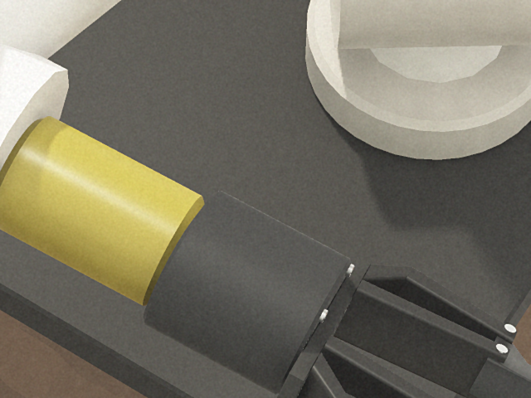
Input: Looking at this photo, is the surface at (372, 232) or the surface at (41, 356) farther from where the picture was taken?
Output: the surface at (41, 356)
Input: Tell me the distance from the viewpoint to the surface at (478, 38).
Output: approximately 40.0 in
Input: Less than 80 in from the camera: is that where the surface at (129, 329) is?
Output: yes
